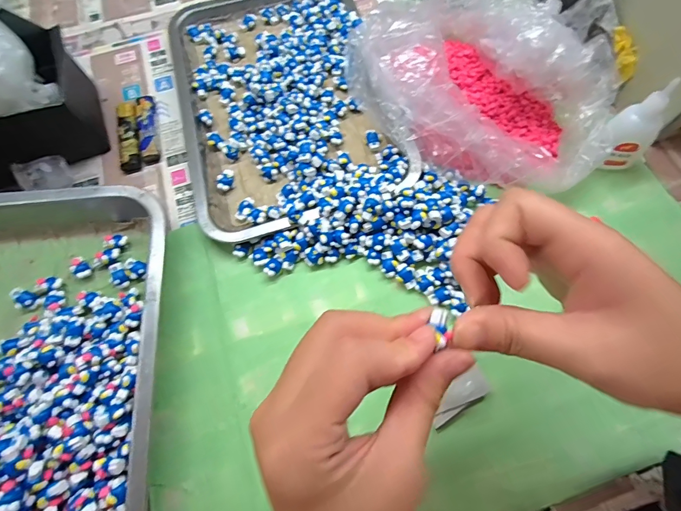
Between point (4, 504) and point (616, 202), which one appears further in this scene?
point (616, 202)

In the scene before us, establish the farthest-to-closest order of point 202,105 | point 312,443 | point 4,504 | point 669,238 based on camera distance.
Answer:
point 202,105
point 669,238
point 4,504
point 312,443

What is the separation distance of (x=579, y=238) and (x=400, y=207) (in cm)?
17.9

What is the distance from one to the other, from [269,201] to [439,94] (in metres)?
0.18

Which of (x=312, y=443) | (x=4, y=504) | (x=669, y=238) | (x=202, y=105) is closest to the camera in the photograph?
(x=312, y=443)

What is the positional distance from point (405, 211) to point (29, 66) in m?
0.34

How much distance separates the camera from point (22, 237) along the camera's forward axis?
0.35m

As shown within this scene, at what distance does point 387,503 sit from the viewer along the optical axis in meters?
0.14

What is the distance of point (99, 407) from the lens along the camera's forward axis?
11.42 inches

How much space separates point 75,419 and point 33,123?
26.0 centimetres

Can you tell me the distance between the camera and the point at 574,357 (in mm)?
146

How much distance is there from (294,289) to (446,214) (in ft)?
0.47

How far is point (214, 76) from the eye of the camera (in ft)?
1.33

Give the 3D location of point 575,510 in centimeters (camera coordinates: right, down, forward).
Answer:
(16.3, 17.6, 25.9)

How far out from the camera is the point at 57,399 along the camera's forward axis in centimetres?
28.8

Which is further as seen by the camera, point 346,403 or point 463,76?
point 463,76

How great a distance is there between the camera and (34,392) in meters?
0.30

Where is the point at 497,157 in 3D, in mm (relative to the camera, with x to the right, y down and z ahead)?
(137, -86, 317)

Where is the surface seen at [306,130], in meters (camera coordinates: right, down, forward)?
(-0.032, -0.121, 0.362)

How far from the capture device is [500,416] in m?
0.28

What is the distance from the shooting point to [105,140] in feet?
1.30

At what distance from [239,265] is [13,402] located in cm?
18.6

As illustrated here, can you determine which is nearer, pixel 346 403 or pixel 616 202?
pixel 346 403
